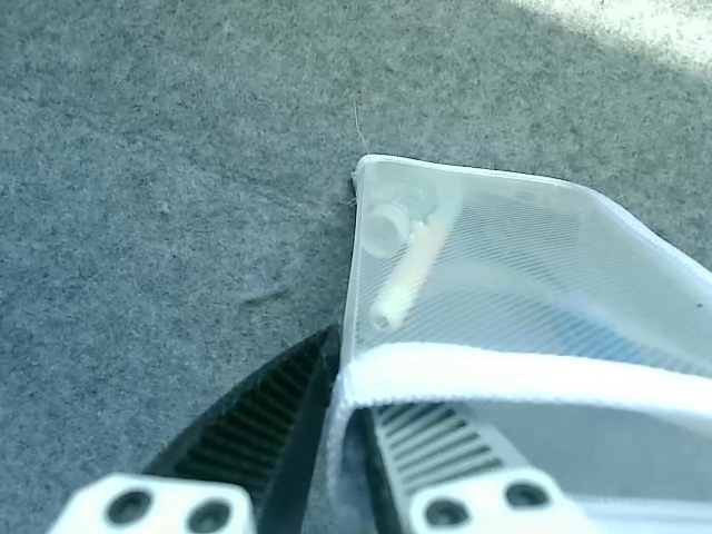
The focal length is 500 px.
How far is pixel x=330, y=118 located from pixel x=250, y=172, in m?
0.055 m

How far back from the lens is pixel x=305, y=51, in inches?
11.4 in

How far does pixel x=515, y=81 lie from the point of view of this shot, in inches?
11.3 in

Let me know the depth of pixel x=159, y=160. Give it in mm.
287 mm

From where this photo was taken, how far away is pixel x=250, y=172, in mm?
285 mm

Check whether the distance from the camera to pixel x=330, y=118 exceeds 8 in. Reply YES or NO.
YES

